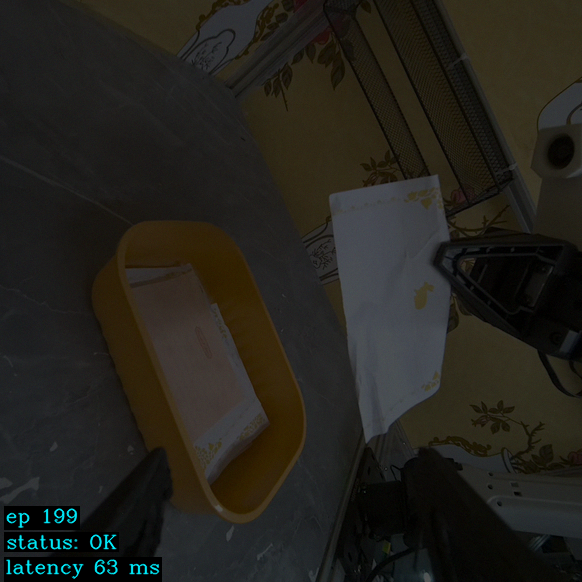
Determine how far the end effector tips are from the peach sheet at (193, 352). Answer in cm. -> 24 centimeters.
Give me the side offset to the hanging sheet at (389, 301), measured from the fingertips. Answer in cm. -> Right: 6 centimeters.
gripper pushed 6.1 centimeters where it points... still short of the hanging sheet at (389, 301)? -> Yes.
